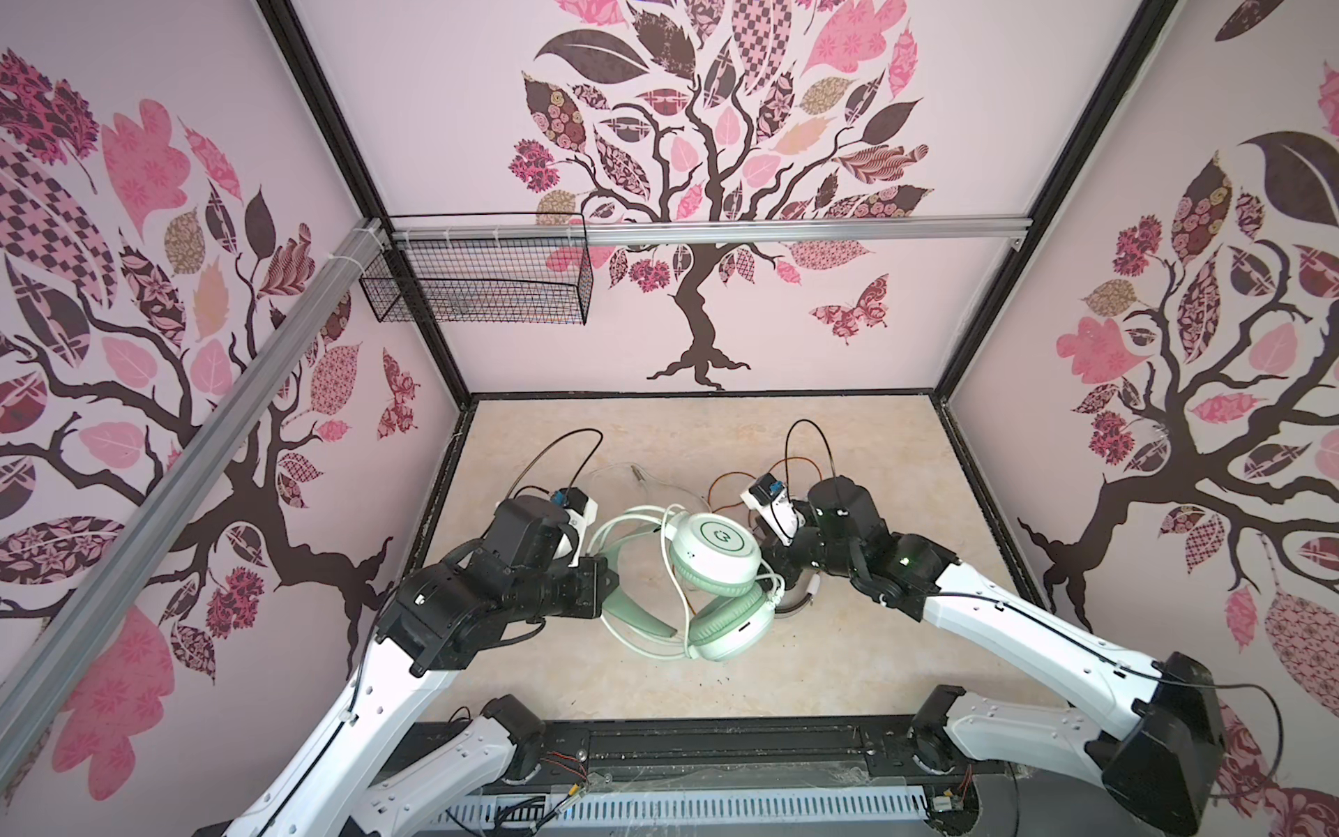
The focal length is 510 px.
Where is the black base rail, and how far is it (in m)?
(759, 755), 0.768 m
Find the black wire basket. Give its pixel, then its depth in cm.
(533, 282), 80.7 cm
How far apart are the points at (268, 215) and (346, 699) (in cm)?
65.9
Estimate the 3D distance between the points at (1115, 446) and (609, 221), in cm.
92.9
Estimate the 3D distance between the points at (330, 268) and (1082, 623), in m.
1.369
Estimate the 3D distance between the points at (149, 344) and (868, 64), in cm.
98.2
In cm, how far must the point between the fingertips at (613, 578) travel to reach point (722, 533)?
19.0
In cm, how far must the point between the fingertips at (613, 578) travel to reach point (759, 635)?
21.8
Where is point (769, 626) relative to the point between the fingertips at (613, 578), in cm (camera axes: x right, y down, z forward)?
18.6, 2.0, -11.9
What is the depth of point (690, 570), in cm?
52.4
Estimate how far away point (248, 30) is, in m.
0.655
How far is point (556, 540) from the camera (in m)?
0.494
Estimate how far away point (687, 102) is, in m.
0.791
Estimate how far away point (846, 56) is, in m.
0.748
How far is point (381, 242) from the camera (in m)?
0.892
